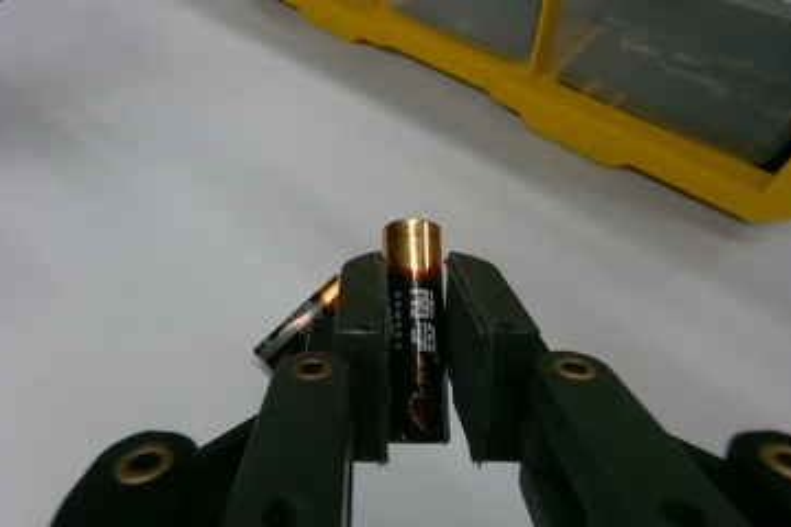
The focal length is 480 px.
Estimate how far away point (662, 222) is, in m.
0.227
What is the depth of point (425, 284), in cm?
9.4
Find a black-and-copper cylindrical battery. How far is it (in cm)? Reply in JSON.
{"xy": [411, 255], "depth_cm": 9.5}
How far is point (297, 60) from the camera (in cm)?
32.6
